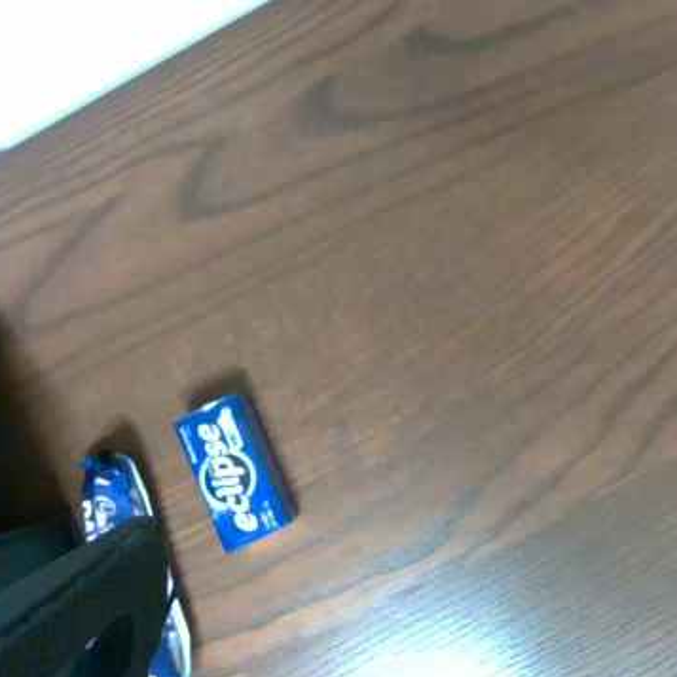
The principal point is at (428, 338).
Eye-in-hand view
[request] Determine the vector, in centimeters, from the camera's origin to the small blue Eclipse pack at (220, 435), with components along x forward, y left, z up.
[reply] [33.2, 11.2, -5.2]
[request] From the gripper camera's point of view, where exactly is the blue packet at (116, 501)? Please answer with x, y, z in centimeters using the axes x forward, y left, z up.
[reply] [33.5, 17.1, -8.9]
